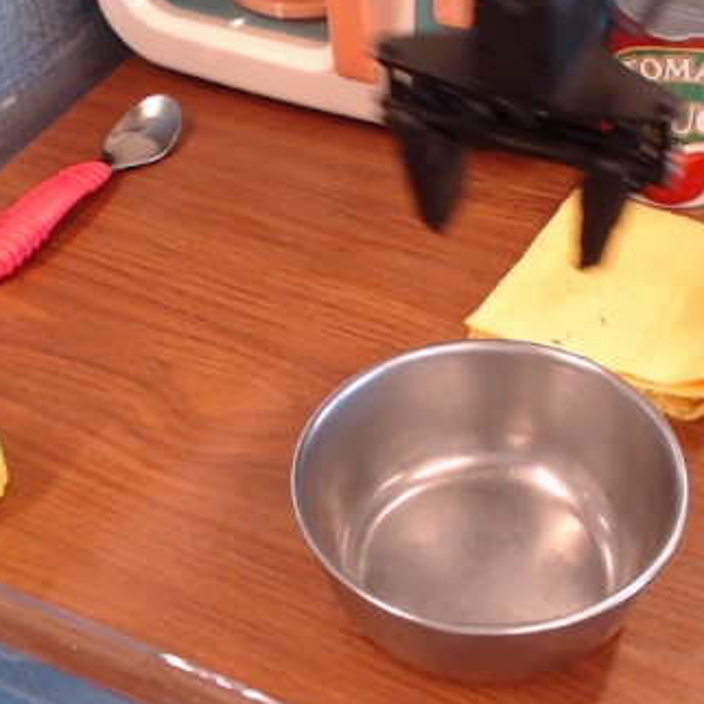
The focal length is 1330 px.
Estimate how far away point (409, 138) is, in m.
0.438
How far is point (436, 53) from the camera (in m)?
0.426
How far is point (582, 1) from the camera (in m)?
0.399
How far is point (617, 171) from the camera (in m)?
0.413
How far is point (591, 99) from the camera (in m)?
0.408
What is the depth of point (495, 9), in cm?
38.8
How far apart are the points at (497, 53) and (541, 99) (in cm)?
2.0
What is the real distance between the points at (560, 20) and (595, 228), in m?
0.076
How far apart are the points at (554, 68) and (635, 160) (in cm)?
4.1
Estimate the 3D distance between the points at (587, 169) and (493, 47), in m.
0.049
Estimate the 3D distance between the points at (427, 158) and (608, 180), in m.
0.063
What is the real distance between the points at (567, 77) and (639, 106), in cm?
2.4
